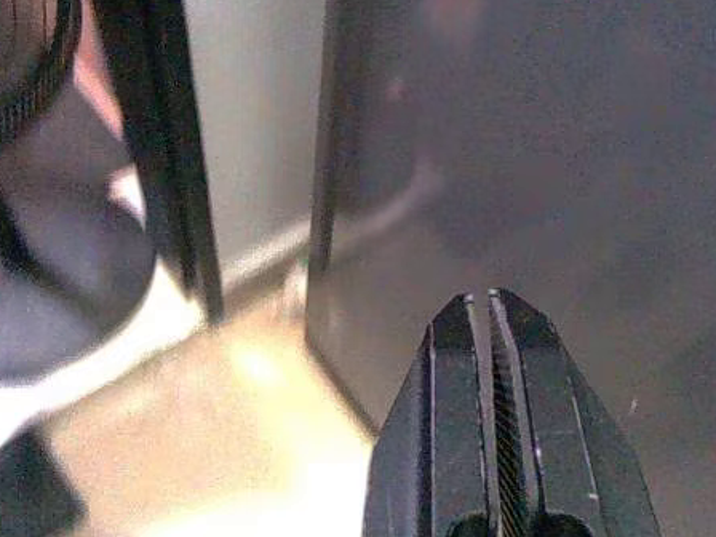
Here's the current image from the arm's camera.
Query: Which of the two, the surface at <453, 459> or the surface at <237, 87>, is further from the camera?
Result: the surface at <237, 87>
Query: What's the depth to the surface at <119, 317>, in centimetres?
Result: 93.2 cm
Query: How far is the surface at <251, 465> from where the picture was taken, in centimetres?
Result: 88.6 cm
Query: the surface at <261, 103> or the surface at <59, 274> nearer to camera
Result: the surface at <261, 103>
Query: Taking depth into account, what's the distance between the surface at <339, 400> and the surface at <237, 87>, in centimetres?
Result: 46.7 cm
